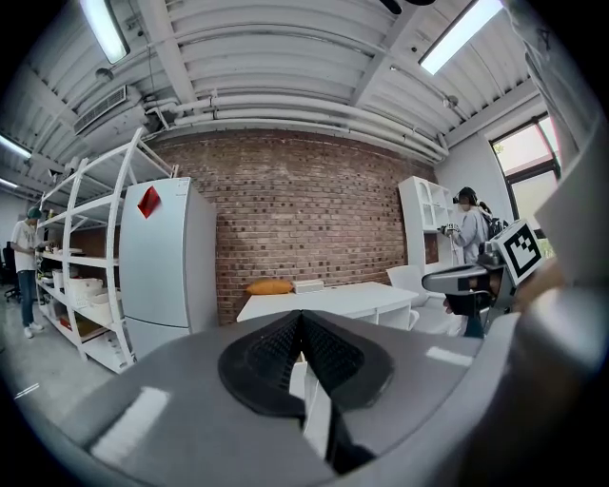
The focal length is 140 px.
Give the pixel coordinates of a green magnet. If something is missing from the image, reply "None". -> None
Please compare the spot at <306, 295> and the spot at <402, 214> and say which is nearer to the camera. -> The spot at <306, 295>, by the look of it.
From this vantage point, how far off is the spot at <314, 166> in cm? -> Depth: 152 centimetres.
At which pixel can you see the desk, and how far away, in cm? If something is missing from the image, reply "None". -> <324, 303>, 93 centimetres
